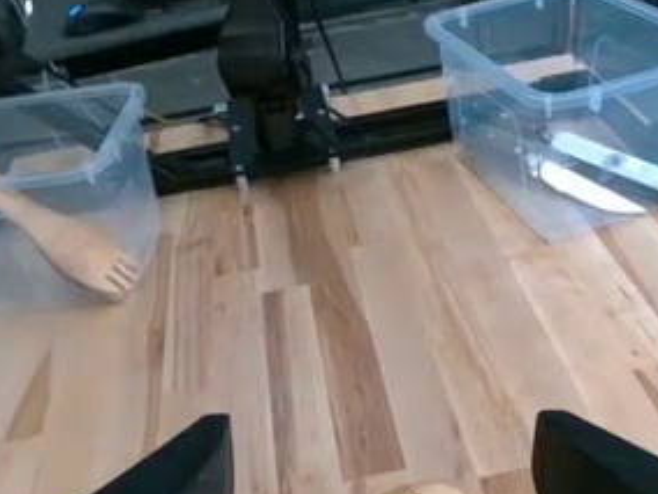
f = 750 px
How far does the camera sit from the spot at pixel (225,31)? Answer: approx. 74.6 cm
Can you tell how far the spot at pixel (288,200) is from the camera? Answer: approx. 82.2 cm
Tell which is farther away: the spot at pixel (448,209) or the spot at pixel (566,353). Answer: the spot at pixel (448,209)
Which is the far one, the spot at pixel (647,114) or the spot at pixel (353,465)? Answer: the spot at pixel (647,114)
how far away is the spot at pixel (63,96) from the camera in this shot Answer: approx. 77.6 cm
Length of the straight line joining the spot at pixel (566,353) and the spot at pixel (448,209)? Answer: approx. 23.5 cm
